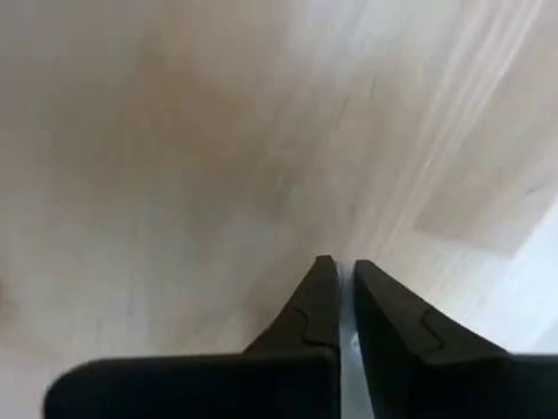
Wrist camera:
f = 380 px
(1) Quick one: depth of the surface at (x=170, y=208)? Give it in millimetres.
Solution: 109 millimetres
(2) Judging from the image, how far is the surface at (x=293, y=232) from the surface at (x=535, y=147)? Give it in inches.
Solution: 3.3 inches
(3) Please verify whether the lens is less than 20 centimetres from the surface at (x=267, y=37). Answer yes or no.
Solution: yes
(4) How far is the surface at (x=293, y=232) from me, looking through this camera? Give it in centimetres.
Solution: 11.8 centimetres
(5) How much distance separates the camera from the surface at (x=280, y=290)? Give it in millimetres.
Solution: 128 millimetres
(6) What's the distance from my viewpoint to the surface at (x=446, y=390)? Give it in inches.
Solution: 1.9 inches
